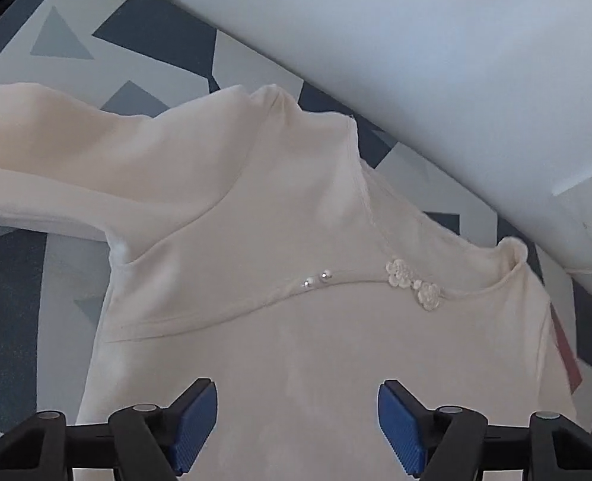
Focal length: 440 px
> how far away is the spot at (67, 215) from the camera in this shot
approximately 21.3 centimeters
> Depth to the spot at (452, 304), please.
approximately 38.1 centimeters
> Range to the spot at (295, 250)?
approximately 30.2 centimeters
> Can you tell how far the spot at (239, 280) is from the camera?
approximately 27.2 centimeters
> How far is the spot at (295, 250) located from the spot at (16, 344)?
approximately 18.9 centimeters
> How far from the camera would you say the spot at (315, 421) is?
approximately 27.3 centimeters
> Range to the spot at (16, 344)?
approximately 21.1 centimeters
